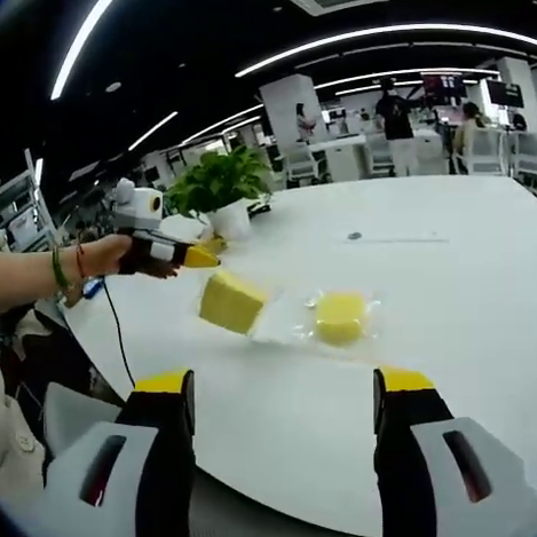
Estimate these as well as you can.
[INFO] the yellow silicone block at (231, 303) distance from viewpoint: 33.7 cm
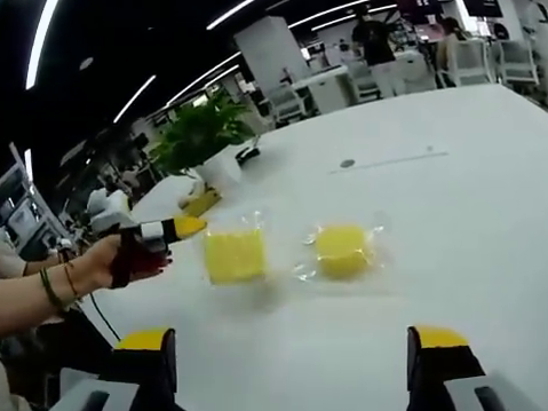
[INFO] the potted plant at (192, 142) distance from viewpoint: 68.1 cm
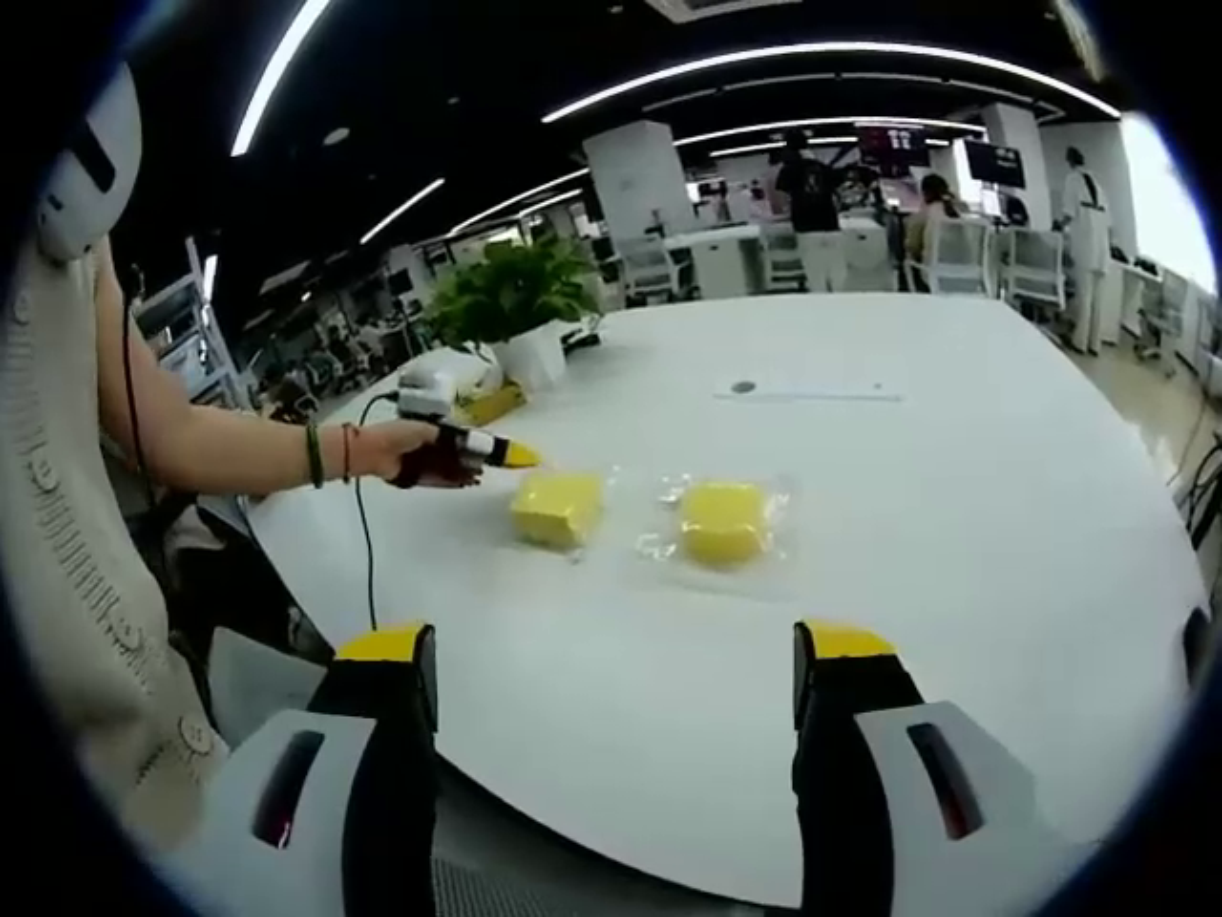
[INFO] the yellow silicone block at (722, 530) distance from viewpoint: 33.1 cm
